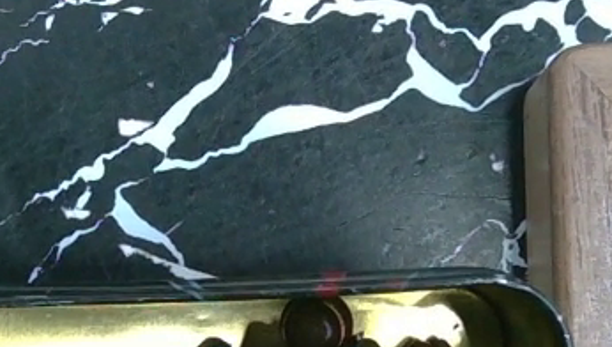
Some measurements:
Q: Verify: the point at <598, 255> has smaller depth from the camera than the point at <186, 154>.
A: yes
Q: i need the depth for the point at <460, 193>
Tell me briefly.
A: Estimated at 17.1 centimeters.
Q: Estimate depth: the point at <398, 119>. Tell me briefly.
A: Looks like 17.5 centimeters.
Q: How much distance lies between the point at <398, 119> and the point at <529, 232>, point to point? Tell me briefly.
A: Around 3.8 centimeters, point to point.
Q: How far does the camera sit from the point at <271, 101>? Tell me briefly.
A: Around 17.7 centimeters.
